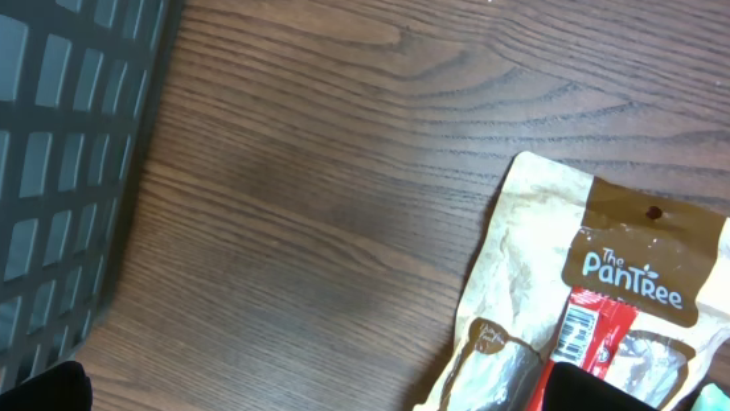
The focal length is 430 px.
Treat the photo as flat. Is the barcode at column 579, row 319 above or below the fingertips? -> Above
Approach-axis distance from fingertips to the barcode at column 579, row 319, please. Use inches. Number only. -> 4.4
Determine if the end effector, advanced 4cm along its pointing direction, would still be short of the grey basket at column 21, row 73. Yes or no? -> Yes
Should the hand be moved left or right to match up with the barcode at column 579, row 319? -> right
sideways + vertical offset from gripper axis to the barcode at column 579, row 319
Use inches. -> 5.7 right, then 2.7 down
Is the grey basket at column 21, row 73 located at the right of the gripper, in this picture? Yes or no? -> No
